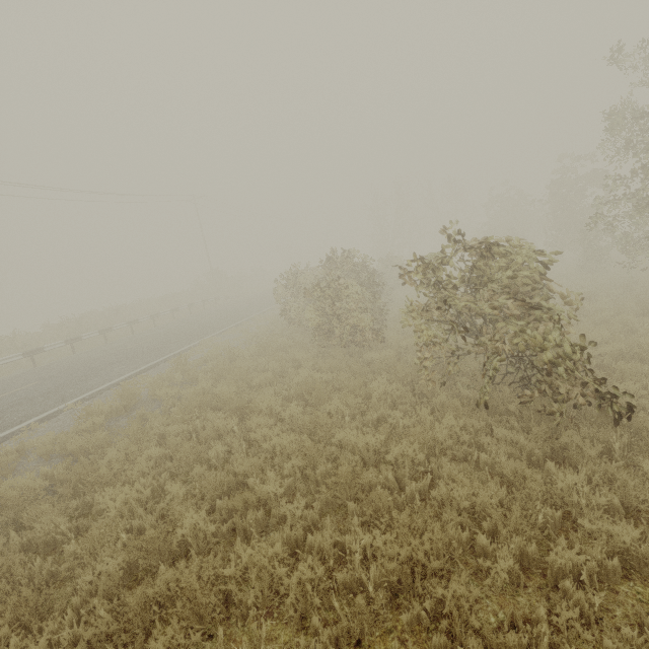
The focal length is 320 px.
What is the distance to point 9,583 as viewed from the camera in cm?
428

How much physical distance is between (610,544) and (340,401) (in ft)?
15.8

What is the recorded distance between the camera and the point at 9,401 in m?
10.7

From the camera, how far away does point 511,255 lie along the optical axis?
595 cm

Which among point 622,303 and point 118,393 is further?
point 622,303

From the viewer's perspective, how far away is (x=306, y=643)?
10.6 ft

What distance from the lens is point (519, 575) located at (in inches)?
135

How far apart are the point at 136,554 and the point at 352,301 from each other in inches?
346

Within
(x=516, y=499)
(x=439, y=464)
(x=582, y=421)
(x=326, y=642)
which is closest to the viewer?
(x=326, y=642)

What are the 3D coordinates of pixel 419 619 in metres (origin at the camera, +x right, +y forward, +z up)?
(0.96, 3.28, -2.98)

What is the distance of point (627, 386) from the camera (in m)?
6.25

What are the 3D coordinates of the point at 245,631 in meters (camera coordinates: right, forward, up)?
(-0.83, 3.43, -3.24)

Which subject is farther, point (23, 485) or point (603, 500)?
point (23, 485)

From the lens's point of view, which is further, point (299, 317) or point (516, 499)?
point (299, 317)

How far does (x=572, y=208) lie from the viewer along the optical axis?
71.4 ft

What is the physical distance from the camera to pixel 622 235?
13062 millimetres

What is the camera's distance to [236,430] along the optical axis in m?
6.93

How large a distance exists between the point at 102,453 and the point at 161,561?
366 cm

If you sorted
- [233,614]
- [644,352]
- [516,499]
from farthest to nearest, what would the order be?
[644,352]
[516,499]
[233,614]

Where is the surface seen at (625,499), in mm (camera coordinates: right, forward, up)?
(3826, 4129, -2226)

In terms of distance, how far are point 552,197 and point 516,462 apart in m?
25.1

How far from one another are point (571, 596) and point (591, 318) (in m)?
10.5
